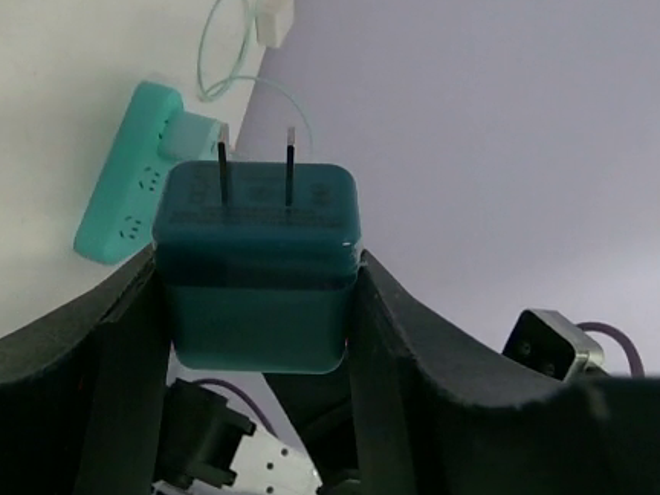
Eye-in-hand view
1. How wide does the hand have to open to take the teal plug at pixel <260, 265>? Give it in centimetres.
3.9 centimetres
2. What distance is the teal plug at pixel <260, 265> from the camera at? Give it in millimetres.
114 millimetres
